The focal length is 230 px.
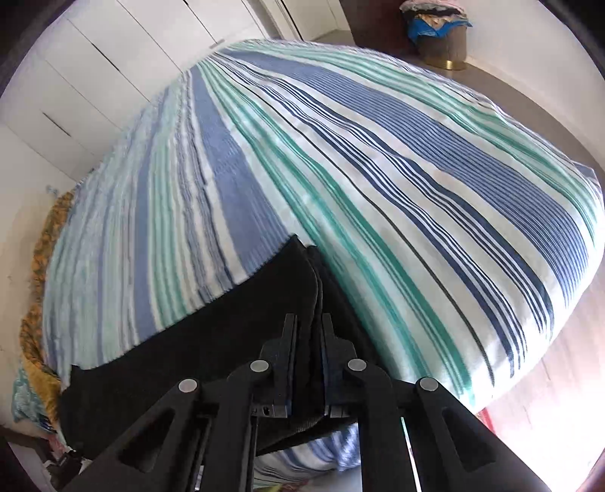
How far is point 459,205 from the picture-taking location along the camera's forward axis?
14.6 centimetres

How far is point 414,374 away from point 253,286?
5.34 inches

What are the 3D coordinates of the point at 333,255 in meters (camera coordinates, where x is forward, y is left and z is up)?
(0.169, -0.019, 0.003)

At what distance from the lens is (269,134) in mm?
257

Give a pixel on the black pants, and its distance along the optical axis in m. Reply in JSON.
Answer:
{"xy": [212, 340], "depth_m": 0.172}

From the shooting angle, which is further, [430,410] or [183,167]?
[183,167]

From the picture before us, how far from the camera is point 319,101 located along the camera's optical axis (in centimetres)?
25.2

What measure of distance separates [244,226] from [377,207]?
0.123 meters

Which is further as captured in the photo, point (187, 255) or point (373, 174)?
point (187, 255)

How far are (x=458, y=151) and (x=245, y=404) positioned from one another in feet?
0.773

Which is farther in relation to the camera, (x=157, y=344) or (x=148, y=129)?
(x=148, y=129)

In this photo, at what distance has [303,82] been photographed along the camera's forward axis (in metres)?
0.287

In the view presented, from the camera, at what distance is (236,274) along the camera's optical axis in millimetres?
196

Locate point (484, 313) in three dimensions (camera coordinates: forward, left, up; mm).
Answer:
(114, -113, -34)

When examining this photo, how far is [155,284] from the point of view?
0.792ft

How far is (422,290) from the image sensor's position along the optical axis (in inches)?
5.39

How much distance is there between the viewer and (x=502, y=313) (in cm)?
10.8

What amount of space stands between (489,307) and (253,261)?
18.5 cm
